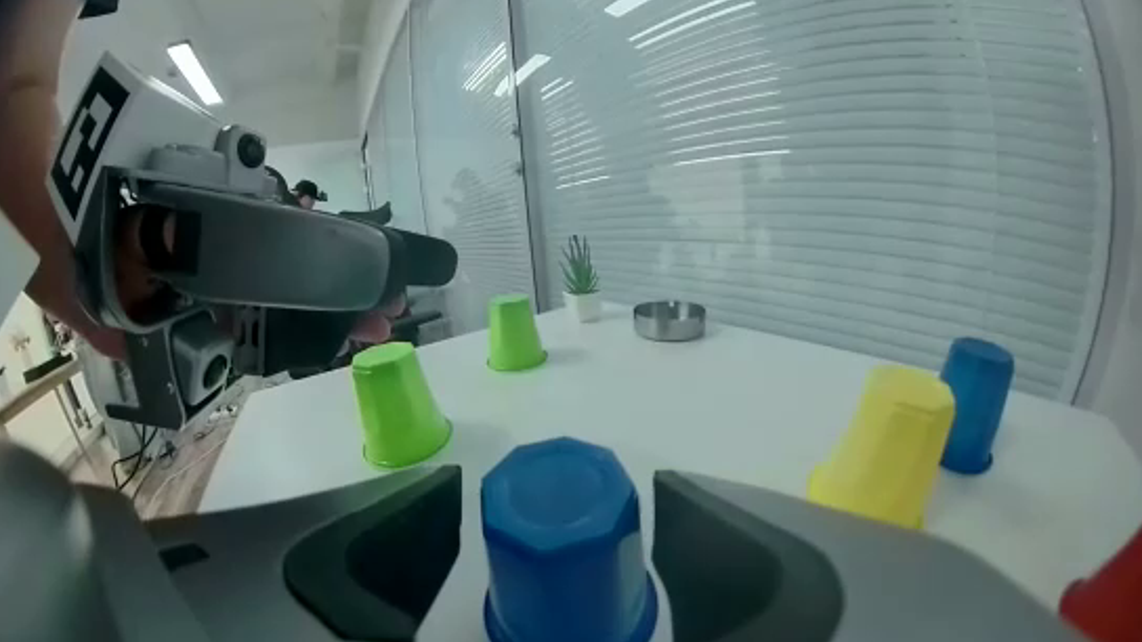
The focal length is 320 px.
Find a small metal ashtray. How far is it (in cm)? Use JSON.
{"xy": [664, 322], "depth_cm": 37.9}
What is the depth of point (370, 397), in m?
0.19
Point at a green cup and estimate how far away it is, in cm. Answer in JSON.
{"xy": [404, 422], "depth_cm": 19.5}
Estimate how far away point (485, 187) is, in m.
0.97
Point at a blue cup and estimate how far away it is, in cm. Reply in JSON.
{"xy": [561, 500], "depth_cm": 7.8}
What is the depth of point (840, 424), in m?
0.19
